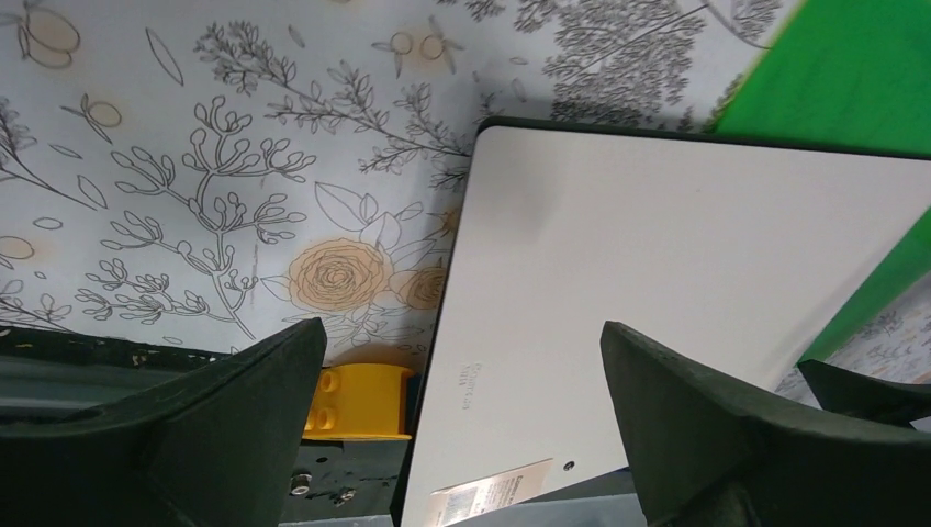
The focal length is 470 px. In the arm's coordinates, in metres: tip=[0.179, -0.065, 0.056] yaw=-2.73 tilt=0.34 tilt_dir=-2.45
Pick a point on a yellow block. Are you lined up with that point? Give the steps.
Yellow block: at (357, 401)
Going straight down, the gripper lands at: (421, 231)
Error right in the picture ≈ -0.039 m
Error up in the picture ≈ -0.072 m
Picture right, in the arm's axes = (cos(yaw), sin(yaw)) = (cos(-2.73), sin(-2.73)) = (-0.916, -0.400)
Picture up, in the arm's axes = (-sin(yaw), cos(yaw)) = (0.400, -0.916)
Move = error right × picture right + error up × picture up = -0.039 × (-0.916, -0.400) + (-0.072) × (0.400, -0.916) = (0.007, 0.082) m
Target = tip + move = (0.179, -0.065) + (0.007, 0.082) = (0.186, 0.017) m
Length of the move = √(0.007² + 0.082²) = 0.082 m
Lined up (within 0.02 m)? 0.082 ≥ 0.02, so no
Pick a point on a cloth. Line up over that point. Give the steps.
Cloth: at (166, 166)
Going straight down, the gripper lands at: (421, 231)
Error right in the picture ≈ -0.073 m
Error up in the picture ≈ 0.044 m
Picture right, in the arm's axes = (cos(yaw), sin(yaw)) = (cos(-2.73), sin(-2.73)) = (-0.916, -0.400)
Picture up, in the arm's axes = (-sin(yaw), cos(yaw)) = (0.400, -0.916)
Move = error right × picture right + error up × picture up = -0.073 × (-0.916, -0.400) + 0.044 × (0.400, -0.916) = (0.084, -0.011) m
Target = tip + move = (0.179, -0.065) + (0.084, -0.011) = (0.263, -0.076) m
Length of the move = √(0.084² + (-0.011)²) = 0.085 m
Lined up to begin with (within 0.02 m)? 0.085 ≥ 0.02, so no
